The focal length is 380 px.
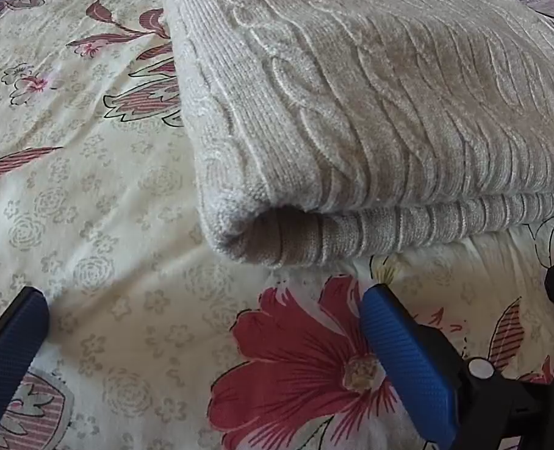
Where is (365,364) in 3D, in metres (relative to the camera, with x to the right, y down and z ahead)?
(0.028, 0.043, 0.109)

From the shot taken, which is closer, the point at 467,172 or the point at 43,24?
the point at 467,172

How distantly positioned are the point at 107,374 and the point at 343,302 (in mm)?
75

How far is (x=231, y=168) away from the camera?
3.44 inches

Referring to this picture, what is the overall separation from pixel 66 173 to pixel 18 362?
76 millimetres

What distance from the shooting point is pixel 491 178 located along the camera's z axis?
113 millimetres

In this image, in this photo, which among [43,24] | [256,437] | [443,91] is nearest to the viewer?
[256,437]

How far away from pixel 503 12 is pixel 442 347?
21.0 centimetres

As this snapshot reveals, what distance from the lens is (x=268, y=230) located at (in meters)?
0.104

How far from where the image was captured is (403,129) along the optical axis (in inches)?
3.89

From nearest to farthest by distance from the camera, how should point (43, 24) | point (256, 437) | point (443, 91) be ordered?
point (256, 437)
point (443, 91)
point (43, 24)

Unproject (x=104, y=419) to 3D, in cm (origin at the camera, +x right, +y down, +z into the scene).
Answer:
(-4.5, 5.6, 8.6)

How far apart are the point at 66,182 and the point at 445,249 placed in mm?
144

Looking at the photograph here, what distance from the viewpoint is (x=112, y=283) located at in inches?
4.21

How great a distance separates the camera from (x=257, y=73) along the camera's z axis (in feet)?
0.320

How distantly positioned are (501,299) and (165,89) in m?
0.168

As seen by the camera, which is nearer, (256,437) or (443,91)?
(256,437)

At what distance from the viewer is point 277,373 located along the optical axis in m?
0.103

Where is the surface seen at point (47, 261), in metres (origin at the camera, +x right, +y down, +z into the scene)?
(-0.074, 0.014, 0.106)

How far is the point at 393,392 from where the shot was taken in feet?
0.345

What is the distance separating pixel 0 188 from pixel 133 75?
0.085 m

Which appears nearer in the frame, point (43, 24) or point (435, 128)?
point (435, 128)

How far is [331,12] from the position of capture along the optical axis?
4.39 inches
